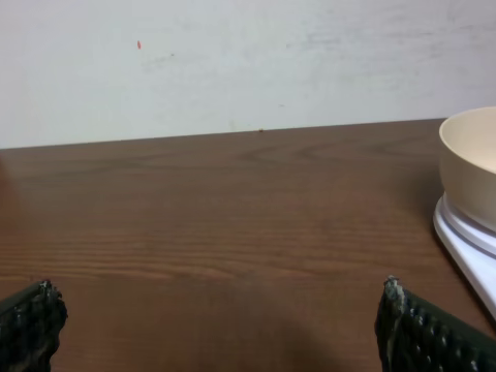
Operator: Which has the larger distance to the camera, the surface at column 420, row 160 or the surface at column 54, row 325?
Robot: surface at column 420, row 160
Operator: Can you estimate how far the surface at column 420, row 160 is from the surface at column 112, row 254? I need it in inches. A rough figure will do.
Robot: 16
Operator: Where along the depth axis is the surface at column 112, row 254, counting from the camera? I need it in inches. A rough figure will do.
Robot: 14
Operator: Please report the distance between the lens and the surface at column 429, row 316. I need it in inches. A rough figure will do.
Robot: 3
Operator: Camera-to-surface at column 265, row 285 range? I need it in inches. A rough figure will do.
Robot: 12
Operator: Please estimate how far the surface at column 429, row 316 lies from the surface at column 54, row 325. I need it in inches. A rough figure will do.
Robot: 4
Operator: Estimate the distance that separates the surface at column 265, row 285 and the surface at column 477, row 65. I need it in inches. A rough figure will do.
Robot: 20
